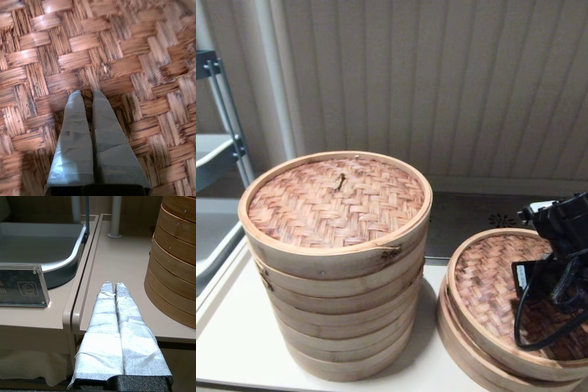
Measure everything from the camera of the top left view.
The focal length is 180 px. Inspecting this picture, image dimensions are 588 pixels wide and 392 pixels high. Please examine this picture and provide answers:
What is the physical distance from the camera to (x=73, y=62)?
160 millimetres

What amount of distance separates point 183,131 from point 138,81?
63 mm

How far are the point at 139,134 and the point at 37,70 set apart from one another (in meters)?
0.111

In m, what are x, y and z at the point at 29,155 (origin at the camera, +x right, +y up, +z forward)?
(-0.061, -0.051, 0.147)

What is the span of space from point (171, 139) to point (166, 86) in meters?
0.050

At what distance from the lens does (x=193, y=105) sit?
18.1 cm

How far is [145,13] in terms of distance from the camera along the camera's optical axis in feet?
0.578

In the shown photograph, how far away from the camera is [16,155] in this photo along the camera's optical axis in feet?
0.479

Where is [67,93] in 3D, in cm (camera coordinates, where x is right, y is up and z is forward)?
(-2.8, 0.4, 15.7)

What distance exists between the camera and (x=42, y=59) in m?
0.155

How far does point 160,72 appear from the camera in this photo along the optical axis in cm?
17.6

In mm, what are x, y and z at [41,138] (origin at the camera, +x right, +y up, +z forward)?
(-50, -36, 149)

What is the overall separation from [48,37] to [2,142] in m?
0.104

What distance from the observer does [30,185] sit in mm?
144

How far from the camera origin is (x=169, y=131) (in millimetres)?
174

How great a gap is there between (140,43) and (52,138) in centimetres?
12.0

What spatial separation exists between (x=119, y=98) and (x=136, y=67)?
0.034m

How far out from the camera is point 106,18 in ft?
0.548
